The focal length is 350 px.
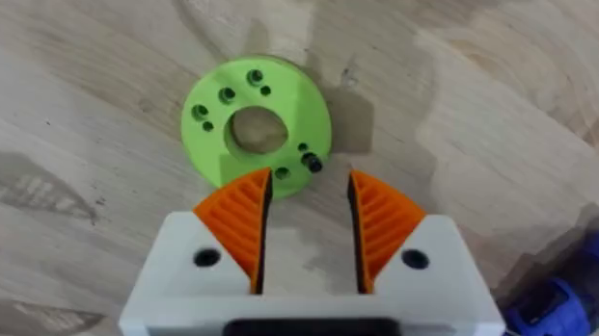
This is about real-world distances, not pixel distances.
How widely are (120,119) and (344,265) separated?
0.629ft

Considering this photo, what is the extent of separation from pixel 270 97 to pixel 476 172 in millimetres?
148

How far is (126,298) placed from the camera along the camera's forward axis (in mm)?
296

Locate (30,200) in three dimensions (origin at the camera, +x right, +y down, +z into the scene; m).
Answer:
(-0.195, 0.024, 0.257)

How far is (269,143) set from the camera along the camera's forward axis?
0.761 ft

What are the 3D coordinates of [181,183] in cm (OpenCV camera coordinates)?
(-8.3, 1.1, 24.8)

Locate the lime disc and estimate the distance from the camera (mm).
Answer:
(256,127), 228 mm

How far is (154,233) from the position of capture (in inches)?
10.51

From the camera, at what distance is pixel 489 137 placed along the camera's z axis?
0.229 metres

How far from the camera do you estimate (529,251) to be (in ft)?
0.870

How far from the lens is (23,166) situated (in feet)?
0.802

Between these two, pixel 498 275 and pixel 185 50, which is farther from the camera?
pixel 498 275

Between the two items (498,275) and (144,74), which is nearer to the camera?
(144,74)

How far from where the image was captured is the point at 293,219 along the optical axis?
0.259 meters

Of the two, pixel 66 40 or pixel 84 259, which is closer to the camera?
pixel 66 40

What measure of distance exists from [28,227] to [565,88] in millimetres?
383

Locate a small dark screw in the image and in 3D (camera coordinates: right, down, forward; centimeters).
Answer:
(313, 164), at (0.8, -0.2, 21.6)

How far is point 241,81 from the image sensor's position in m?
0.198

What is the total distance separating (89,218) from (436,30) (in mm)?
271
